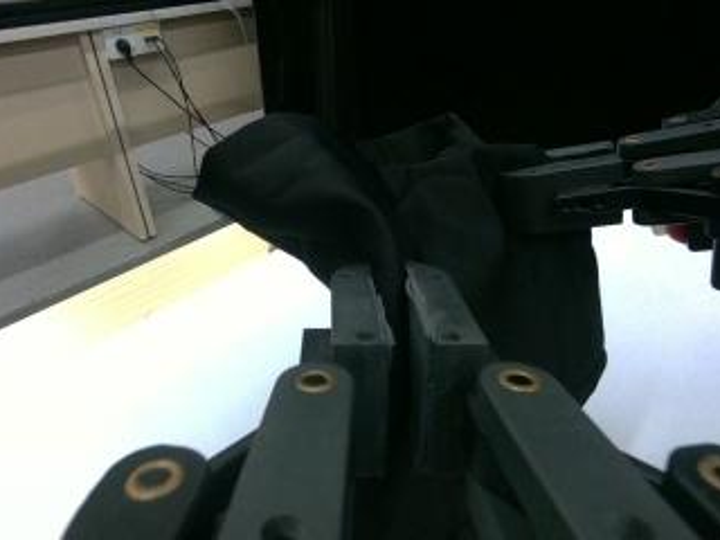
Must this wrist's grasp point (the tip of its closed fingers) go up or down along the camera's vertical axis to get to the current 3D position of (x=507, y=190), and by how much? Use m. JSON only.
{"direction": "up", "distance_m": 0.036}

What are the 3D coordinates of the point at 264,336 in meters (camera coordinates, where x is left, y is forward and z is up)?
(0.066, 0.334, -0.046)

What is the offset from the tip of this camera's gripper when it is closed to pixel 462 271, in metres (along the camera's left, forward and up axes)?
(-0.028, 0.050, 0.007)

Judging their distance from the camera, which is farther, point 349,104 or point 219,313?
point 349,104

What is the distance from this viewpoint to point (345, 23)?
1.260m

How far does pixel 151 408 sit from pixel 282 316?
107mm

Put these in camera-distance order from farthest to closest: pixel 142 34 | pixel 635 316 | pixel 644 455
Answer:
pixel 142 34 > pixel 635 316 > pixel 644 455

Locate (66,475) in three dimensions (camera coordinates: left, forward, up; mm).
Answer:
(154, 249, -108)

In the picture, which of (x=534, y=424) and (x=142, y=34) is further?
(x=142, y=34)

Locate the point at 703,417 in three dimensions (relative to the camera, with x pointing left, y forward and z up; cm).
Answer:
(-19.3, 27.9, -8.3)

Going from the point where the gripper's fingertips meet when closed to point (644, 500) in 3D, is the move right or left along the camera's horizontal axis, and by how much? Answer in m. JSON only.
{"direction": "right", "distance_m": 0.022}

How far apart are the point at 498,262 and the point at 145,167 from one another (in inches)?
86.54

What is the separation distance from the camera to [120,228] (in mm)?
1750

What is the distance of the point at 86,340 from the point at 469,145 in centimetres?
31.8

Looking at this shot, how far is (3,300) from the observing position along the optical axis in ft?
4.624

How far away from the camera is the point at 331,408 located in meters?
0.064

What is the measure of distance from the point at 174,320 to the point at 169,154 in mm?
2085

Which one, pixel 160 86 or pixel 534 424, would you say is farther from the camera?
pixel 160 86

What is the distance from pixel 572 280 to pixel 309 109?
4.362 ft

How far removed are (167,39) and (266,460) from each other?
1.656 m

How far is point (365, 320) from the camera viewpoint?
0.087 meters

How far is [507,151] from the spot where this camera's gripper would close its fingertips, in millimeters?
95

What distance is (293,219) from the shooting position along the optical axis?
126 mm

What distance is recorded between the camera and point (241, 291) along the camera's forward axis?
37.6cm

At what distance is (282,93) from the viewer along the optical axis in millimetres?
1339

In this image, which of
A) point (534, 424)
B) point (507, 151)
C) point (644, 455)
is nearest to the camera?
point (534, 424)

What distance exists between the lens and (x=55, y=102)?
1.309 metres
